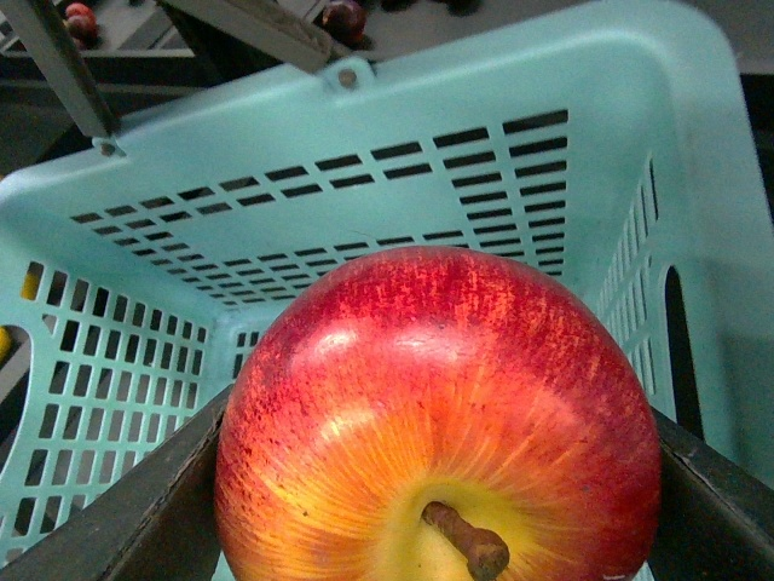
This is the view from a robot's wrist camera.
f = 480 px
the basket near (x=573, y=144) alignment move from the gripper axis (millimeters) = 71 to the right / 23 up
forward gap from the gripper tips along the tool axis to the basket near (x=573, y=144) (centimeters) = 13.5
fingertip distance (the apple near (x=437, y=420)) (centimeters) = 4.0
